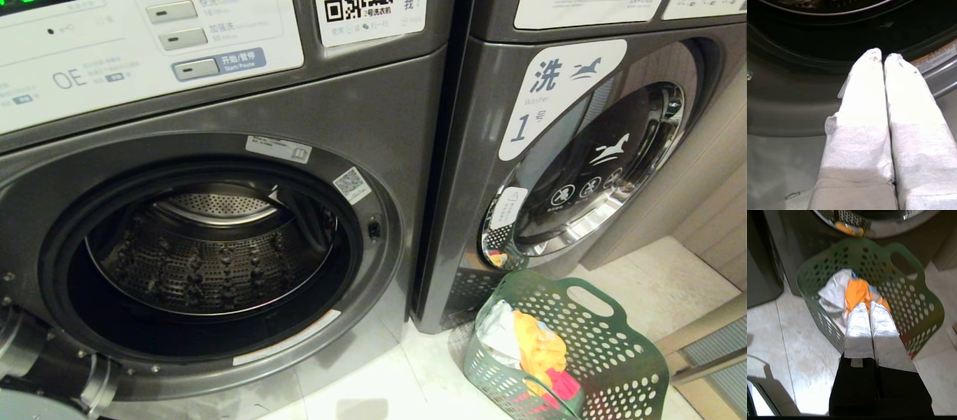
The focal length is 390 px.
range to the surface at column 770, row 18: 15.4 inches
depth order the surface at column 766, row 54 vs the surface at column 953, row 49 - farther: The surface at column 953, row 49
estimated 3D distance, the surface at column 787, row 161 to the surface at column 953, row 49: 10.2 inches
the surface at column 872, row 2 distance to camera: 20.0 inches
